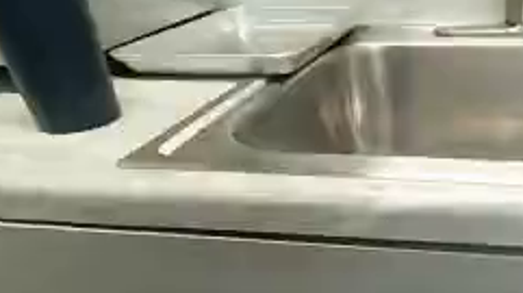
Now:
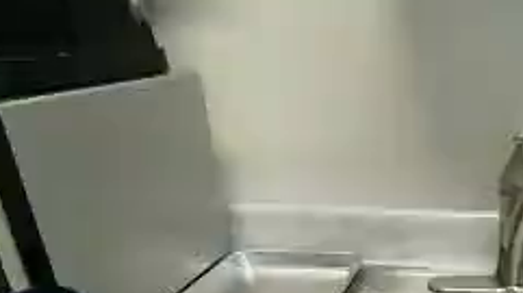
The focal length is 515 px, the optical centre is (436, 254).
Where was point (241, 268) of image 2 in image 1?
[238, 24]
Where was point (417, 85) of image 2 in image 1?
out of view
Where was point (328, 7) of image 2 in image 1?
out of view
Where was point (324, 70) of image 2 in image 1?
out of view
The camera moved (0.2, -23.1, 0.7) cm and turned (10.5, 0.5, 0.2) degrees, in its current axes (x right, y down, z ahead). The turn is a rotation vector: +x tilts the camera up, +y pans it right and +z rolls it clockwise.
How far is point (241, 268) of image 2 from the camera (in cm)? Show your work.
Match in image 1: (238, 24)
Lens distortion: small
With the camera's turn undone = (238, 24) rotated by (-10.5, -0.5, -0.2) degrees = (244, 130)
Shift in y = 130 - 268 = -138 px
Pixels from centre = 130 - 254 = -124 px
Depth = (focal length * move down - pixels from centre * move ahead) / shift = (515 * (-23.1) - (-124) * 0.7) / (-138) = (-11896.5 - (-86.8)) / (-138) = -11809.7 / (-138) = 85.6 cm
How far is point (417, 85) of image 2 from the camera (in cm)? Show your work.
Match in image 1: out of view, so can't triangulate
Estimated depth ~ 77.6 cm
